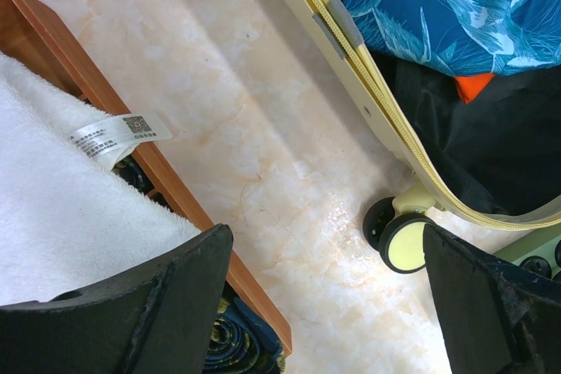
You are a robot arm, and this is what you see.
If you faced the camera, which of your ears, left or right, would be farther from the blue patterned garment at (467,38)?

Right

Is the wooden tray at (32,37) neither right of the centre nor in the exact middle of the photo?

Yes

